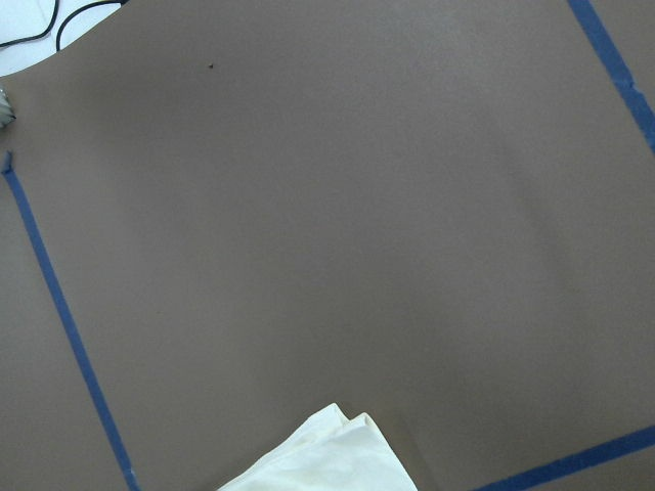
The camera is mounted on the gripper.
* **farther object (the point at column 96, row 291 | the point at column 508, row 270):** The point at column 96, row 291
* **the point at column 253, row 284 z-depth:** 32cm
* **the point at column 591, row 318 range from camera:** 27cm
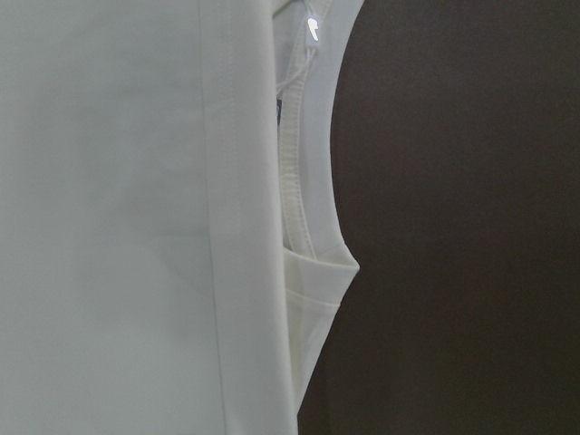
* **the point at column 82, row 188 z-depth:** 23cm
* **the point at column 512, row 190 range from camera:** 22cm
